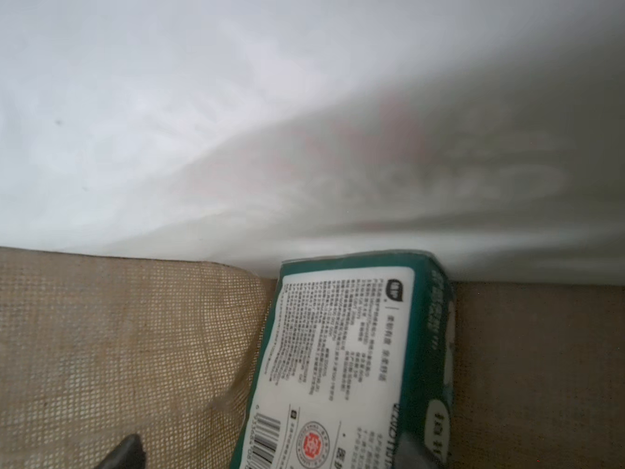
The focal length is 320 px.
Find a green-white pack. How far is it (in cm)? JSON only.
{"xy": [355, 362], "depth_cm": 13.4}
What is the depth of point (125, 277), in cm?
16.0
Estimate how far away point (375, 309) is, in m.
0.133
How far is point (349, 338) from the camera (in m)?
0.138
